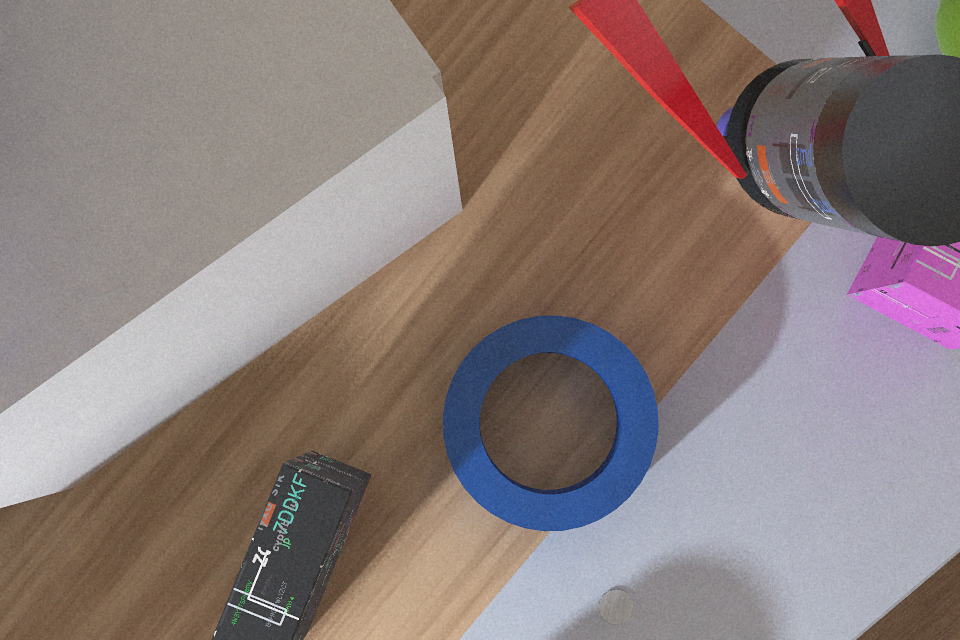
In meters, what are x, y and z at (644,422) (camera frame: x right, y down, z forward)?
(0.088, 0.055, 1.213)

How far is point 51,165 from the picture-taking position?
2.437ft

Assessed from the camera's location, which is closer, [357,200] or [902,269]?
[357,200]

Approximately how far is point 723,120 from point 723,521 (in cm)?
22.8

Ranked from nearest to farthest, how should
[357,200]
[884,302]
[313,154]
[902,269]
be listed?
[313,154]
[357,200]
[902,269]
[884,302]

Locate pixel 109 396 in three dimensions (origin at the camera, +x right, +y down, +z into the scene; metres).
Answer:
(-0.150, 0.031, 0.923)

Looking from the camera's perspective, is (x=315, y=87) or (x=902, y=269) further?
(x=902, y=269)

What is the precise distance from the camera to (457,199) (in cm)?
116.9

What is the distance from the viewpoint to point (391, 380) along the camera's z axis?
126.2 centimetres

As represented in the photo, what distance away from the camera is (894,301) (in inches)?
46.44

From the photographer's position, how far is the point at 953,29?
1214mm

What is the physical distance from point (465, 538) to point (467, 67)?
0.858 feet

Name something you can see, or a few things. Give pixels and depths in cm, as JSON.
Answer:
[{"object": "bottle", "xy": [855, 144], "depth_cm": 89.8}]

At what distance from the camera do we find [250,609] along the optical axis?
3.529ft

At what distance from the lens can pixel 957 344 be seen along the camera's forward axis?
3.999ft

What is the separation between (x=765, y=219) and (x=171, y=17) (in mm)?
582

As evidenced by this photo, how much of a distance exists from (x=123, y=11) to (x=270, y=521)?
1.268 feet

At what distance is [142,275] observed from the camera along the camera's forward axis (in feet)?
2.433
